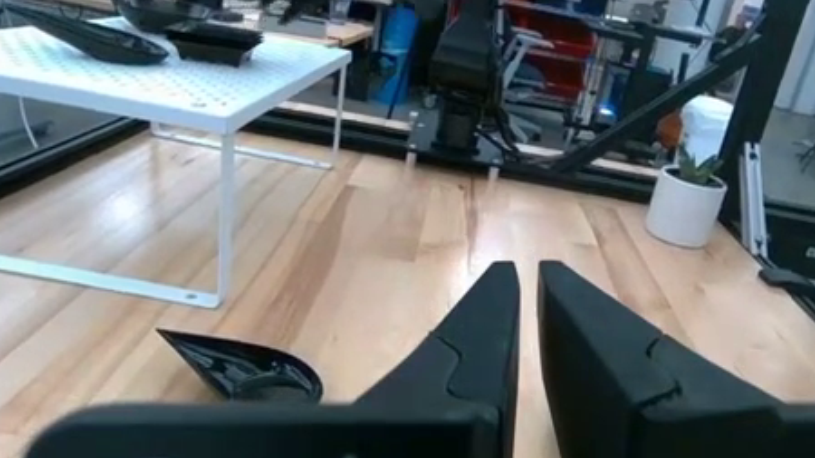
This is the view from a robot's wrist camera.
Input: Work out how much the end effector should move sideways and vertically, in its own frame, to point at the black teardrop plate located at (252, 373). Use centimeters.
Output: 13.4 left, then 14.9 down
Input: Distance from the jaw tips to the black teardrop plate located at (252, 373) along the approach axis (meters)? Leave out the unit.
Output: 0.170
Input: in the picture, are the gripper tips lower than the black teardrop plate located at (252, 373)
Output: no
